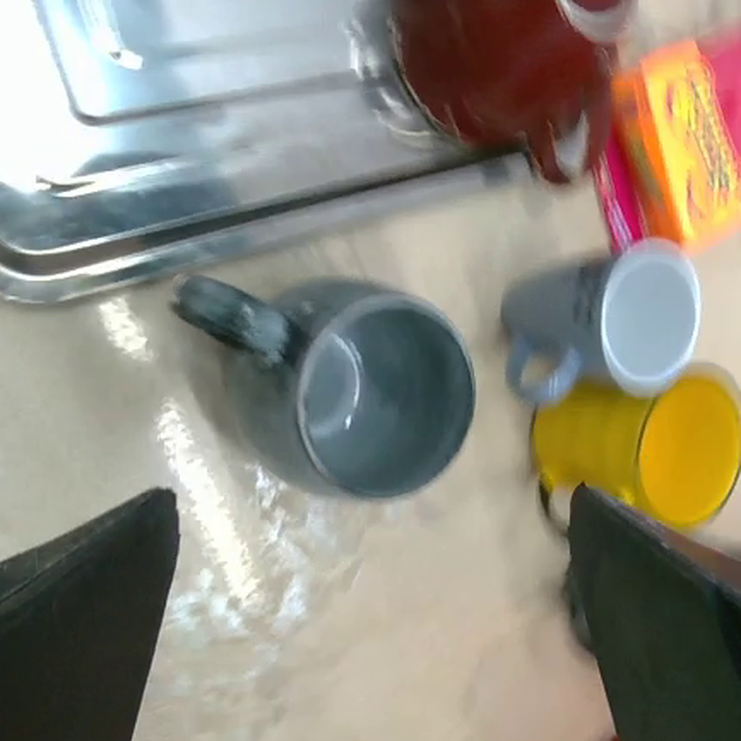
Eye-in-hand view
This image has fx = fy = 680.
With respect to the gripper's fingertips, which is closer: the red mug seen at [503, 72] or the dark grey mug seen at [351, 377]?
dark grey mug
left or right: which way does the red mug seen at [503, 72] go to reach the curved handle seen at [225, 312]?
left
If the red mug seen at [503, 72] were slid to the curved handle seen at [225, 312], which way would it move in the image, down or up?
down
